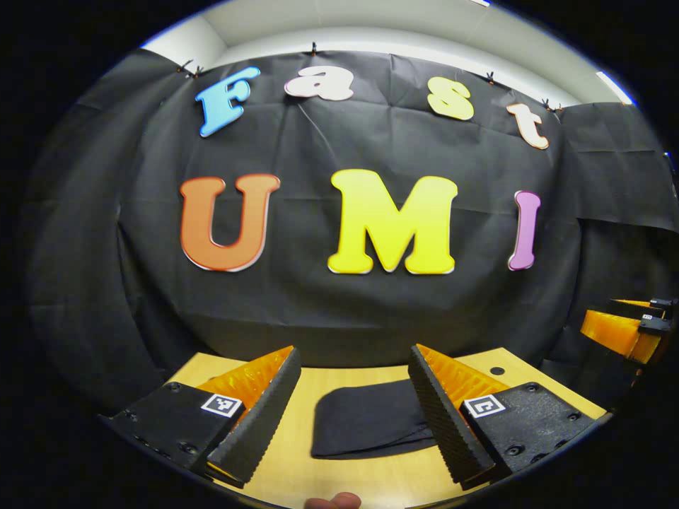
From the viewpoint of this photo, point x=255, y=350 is 51.7 centimetres away.
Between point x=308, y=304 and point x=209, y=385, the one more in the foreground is point x=209, y=385.
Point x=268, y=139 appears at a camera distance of 49.6 centimetres.
